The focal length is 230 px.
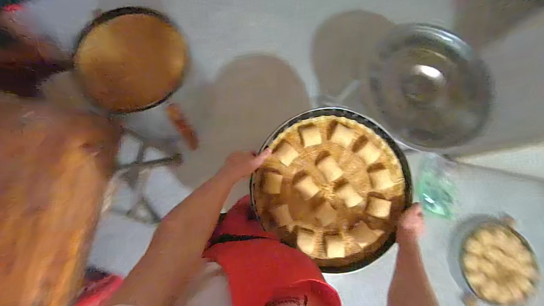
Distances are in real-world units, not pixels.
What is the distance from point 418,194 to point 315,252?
111.0 cm

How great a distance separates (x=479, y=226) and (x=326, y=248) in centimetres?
117.6

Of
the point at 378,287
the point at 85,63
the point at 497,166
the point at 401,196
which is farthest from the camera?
the point at 497,166

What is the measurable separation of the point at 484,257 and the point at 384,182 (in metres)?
1.125

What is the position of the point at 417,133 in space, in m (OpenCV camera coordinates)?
(0.894, -0.117, 1.447)

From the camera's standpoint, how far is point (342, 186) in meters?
0.691

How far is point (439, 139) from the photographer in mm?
1342

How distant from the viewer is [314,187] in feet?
2.256

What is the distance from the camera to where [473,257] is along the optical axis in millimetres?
1280

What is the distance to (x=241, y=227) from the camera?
2.132 ft

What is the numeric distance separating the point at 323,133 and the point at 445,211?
1143 millimetres

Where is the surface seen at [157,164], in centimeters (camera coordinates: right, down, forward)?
(-61.3, 6.1, 125.8)

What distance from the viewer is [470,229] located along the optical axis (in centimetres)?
129.6

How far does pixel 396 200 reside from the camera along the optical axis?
2.222ft

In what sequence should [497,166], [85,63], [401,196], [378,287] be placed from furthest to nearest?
[497,166], [85,63], [401,196], [378,287]

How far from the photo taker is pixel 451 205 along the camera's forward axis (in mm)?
1352

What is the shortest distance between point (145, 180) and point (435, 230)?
1.672 m

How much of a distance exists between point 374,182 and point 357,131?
16.0cm

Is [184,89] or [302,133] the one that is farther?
[184,89]

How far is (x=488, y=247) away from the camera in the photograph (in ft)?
4.207

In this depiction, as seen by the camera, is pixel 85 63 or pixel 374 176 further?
pixel 85 63

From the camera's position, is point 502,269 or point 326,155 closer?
point 326,155

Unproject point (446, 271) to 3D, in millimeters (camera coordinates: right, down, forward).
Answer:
(1034, 700, 1389)
